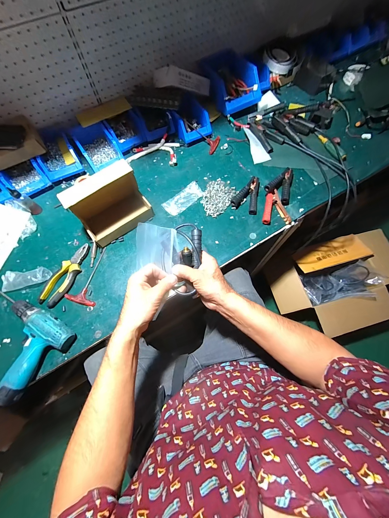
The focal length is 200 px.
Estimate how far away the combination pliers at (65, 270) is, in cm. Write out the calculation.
Opposite edges: (89, 245), (46, 304)
Real span parallel to the image plane: about 21.4 cm
Span in the image = sqrt((89 - 46)^2 + (304 - 245)^2) = 73 px
Depth = focal length * real span / span in the image = 200 * 21.4 / 73 = 58.6 cm
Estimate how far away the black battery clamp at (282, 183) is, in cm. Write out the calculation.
Opposite edges: (286, 168), (286, 205)
Real span parallel to the image plane: about 12.6 cm
Span in the image = 205 - 168 = 37 px
Depth = focal length * real span / span in the image = 200 * 12.6 / 37 = 68.1 cm
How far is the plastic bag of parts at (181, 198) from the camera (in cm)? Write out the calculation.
Opposite edges: (166, 212), (199, 187)
Real span parallel to the image plane: about 13.9 cm
Span in the image = sqrt((199 - 166)^2 + (212 - 187)^2) = 41 px
Depth = focal length * real span / span in the image = 200 * 13.9 / 41 = 67.8 cm
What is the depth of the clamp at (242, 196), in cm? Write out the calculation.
Opposite edges: (253, 176), (253, 215)
Real span parallel to the image plane: about 12.9 cm
Span in the image = 215 - 176 = 39 px
Depth = focal length * real span / span in the image = 200 * 12.9 / 39 = 66.2 cm
